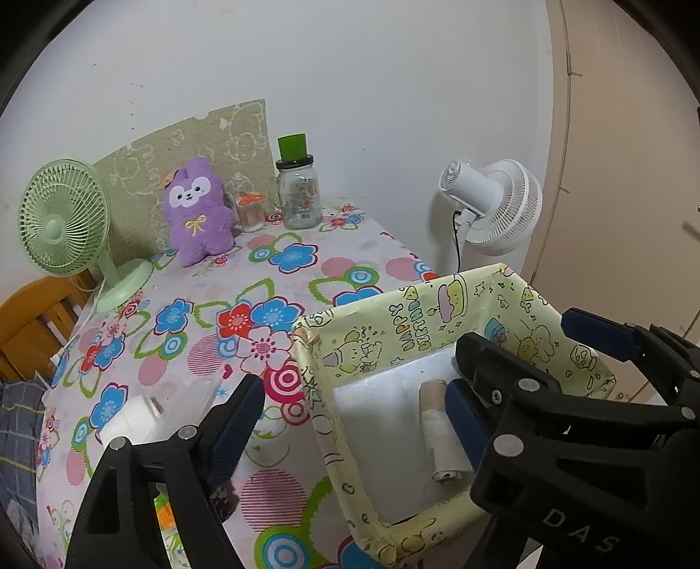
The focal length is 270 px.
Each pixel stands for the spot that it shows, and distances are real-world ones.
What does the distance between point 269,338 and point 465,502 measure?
10.53 inches

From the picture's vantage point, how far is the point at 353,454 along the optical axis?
19.6 cm

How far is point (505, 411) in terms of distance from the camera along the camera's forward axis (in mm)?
61

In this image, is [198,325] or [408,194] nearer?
[198,325]

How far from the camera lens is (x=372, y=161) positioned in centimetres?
62.8

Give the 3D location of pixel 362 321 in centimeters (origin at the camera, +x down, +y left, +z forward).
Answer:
(1.1, -0.7, 19.7)

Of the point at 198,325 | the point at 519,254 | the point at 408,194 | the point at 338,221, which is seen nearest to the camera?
the point at 198,325

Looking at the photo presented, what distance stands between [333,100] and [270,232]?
34.8 cm

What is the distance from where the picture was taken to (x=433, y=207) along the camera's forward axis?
78.7 centimetres

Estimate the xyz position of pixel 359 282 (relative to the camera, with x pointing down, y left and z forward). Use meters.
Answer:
(-0.032, -0.010, 0.376)

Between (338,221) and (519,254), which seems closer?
(338,221)

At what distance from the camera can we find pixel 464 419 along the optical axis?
8.4cm

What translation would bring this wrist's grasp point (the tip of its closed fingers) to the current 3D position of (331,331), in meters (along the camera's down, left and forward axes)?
(-0.016, 0.015, 0.063)

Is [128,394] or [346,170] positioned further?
[346,170]

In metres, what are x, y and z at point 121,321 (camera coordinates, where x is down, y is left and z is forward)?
(0.028, 0.416, 0.351)

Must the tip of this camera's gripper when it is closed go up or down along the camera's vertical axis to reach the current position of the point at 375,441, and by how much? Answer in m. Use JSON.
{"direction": "down", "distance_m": 0.077}

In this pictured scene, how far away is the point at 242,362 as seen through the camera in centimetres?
28.2

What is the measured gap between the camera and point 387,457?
192mm

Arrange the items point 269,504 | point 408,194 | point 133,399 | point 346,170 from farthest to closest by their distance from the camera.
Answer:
point 408,194 > point 346,170 > point 133,399 > point 269,504

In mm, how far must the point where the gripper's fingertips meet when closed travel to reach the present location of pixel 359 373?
105

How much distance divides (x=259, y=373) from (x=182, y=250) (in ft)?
1.095

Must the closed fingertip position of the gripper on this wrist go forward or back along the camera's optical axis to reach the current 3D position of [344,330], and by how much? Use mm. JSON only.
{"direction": "forward", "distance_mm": 66}

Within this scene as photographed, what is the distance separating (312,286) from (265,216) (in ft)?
1.019

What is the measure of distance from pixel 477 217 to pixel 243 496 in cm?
76.3

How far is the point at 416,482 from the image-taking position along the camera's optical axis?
172 mm

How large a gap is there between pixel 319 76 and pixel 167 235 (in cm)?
51.8

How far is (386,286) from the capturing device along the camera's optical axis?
1.205 ft
